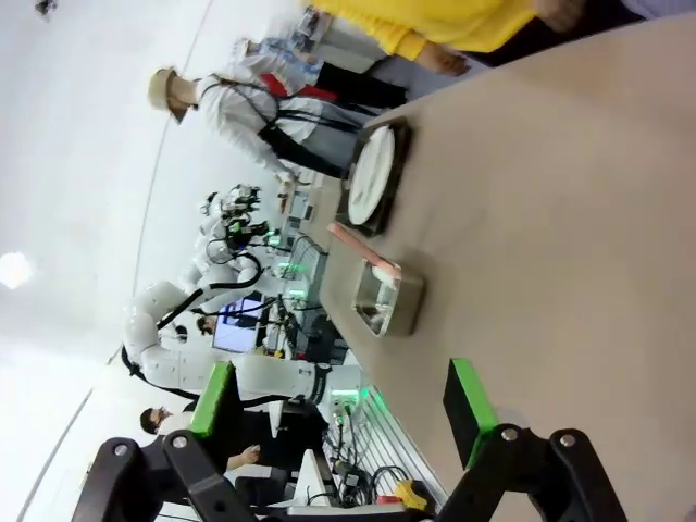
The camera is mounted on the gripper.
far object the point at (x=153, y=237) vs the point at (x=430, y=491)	the point at (x=153, y=237)
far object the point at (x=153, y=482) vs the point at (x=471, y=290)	the point at (x=471, y=290)
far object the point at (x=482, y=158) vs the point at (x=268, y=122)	the point at (x=268, y=122)
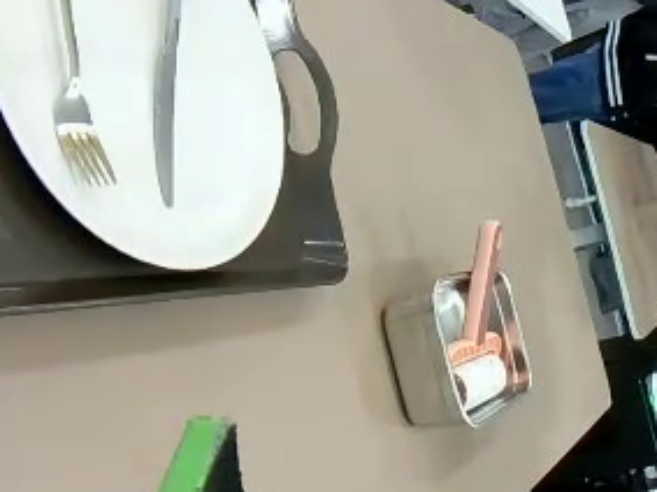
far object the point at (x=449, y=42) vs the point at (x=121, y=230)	the point at (x=449, y=42)
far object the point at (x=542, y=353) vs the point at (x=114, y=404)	the point at (x=542, y=353)
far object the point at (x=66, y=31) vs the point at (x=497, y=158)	the point at (x=497, y=158)
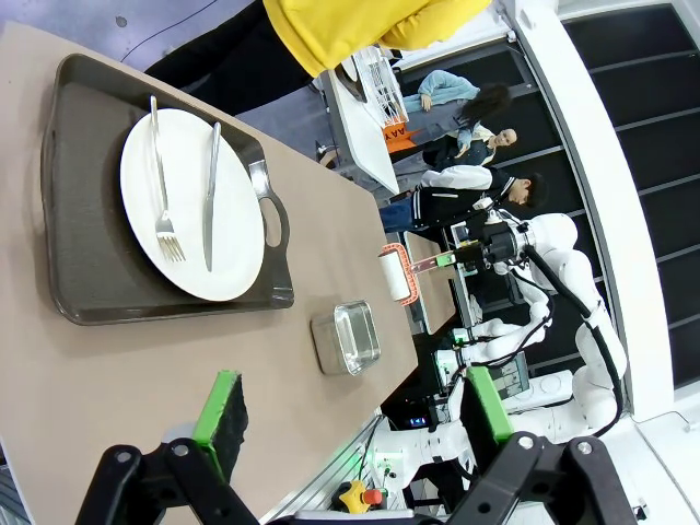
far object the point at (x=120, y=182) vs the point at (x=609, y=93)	the point at (x=609, y=93)
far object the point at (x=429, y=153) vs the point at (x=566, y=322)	the point at (x=566, y=322)
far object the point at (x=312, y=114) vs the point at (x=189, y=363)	the point at (x=312, y=114)
